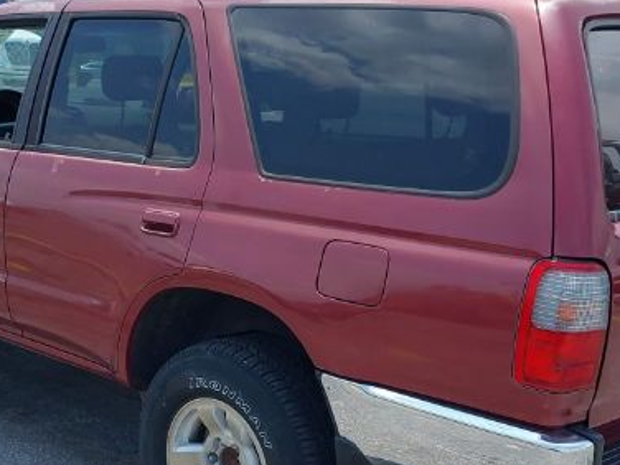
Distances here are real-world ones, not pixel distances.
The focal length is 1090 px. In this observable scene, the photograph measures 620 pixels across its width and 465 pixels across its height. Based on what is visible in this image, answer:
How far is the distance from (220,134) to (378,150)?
60 cm

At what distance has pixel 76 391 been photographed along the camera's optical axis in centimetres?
525

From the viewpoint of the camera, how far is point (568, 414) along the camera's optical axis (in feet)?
9.38

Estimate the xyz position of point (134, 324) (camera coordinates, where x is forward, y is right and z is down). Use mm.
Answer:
(3704, -600, 313)

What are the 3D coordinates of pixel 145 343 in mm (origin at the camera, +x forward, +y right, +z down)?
(3786, -573, 389)

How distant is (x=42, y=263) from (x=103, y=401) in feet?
4.37

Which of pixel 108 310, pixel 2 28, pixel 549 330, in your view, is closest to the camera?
pixel 549 330

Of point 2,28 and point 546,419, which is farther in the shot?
point 2,28

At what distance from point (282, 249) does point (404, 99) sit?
55 cm

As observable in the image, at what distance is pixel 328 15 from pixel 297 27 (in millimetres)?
117

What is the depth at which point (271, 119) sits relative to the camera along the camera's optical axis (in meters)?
3.44

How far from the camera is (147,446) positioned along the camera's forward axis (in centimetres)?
365

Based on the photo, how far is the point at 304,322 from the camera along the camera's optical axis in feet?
10.4

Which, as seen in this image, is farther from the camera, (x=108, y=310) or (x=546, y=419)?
(x=108, y=310)

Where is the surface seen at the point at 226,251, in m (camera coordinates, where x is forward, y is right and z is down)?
(3.37, -0.26, 0.06)

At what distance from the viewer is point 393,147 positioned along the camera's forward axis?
10.3 feet

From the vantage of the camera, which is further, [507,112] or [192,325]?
[192,325]

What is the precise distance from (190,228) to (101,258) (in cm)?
45

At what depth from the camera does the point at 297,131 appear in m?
3.36

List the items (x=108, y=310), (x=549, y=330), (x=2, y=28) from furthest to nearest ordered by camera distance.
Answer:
(x=2, y=28)
(x=108, y=310)
(x=549, y=330)

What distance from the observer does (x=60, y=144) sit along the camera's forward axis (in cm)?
406

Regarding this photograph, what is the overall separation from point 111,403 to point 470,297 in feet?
8.90

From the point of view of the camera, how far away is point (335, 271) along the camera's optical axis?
3.12 m
